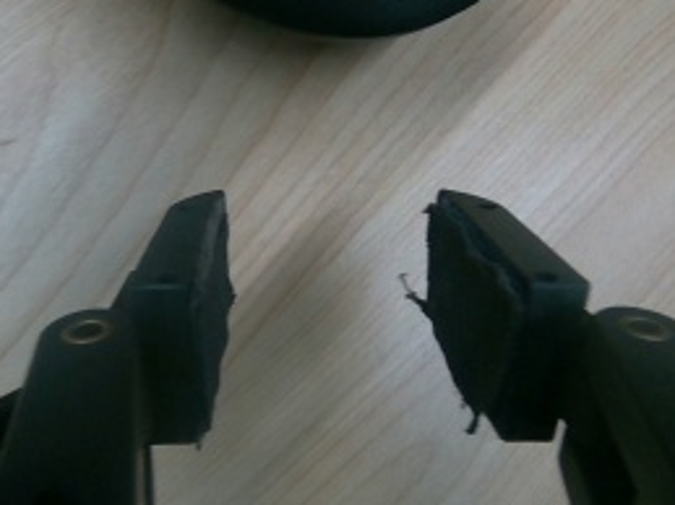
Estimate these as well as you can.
From where the picture was taken, point (645, 22) is about 154 mm away.
From the viewpoint, point (592, 193) is farther than point (538, 329) by approximately 71 mm.
From where the picture was taken, point (545, 212) is about 147 mm away.
From the viewpoint of this photo, point (241, 503) is 131 mm away.
A straight line from point (139, 495) to point (545, 212) would be 123 mm long.
Point (144, 157) has a depth from the camera of 132 mm.
